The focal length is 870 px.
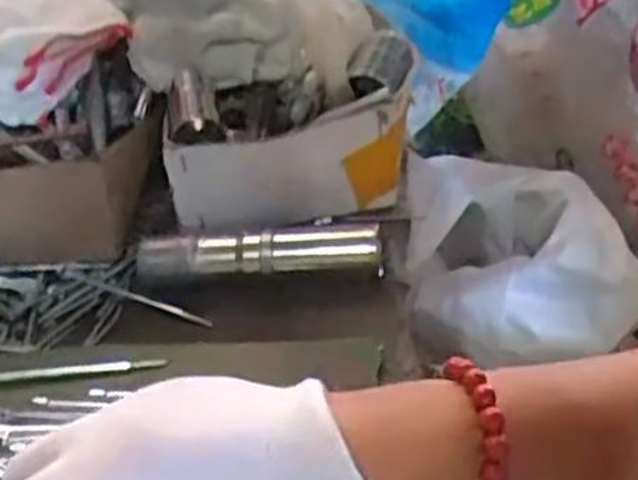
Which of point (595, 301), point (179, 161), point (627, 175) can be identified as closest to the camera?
point (179, 161)

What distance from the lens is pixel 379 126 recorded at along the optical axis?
457mm

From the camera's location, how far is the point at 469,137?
41.71 inches

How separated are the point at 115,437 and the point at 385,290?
20.3cm

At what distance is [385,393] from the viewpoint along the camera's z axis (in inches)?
11.83

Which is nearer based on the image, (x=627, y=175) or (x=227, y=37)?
(x=227, y=37)

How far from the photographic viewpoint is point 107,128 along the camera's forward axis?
0.475 meters

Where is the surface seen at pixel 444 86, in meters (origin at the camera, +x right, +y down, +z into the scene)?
(0.130, -0.160, 0.892)

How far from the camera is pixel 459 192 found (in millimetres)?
789

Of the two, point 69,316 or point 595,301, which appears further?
point 595,301

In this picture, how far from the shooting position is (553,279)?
84.4cm

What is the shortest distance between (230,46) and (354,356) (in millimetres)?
178

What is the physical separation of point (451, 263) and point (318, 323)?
618mm

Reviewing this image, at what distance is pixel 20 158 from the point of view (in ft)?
1.486

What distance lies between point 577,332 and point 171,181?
0.549 meters

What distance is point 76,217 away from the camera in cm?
44.8

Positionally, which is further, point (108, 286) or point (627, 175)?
point (627, 175)

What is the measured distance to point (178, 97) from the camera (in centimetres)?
45.9

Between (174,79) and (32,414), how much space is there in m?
0.182

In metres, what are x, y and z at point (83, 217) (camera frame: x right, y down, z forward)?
(-0.119, -0.012, 0.449)

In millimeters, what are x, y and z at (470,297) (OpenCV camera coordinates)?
(150, 57, 861)

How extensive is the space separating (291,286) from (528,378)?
164 millimetres

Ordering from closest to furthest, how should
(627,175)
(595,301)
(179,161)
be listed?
(179,161), (595,301), (627,175)
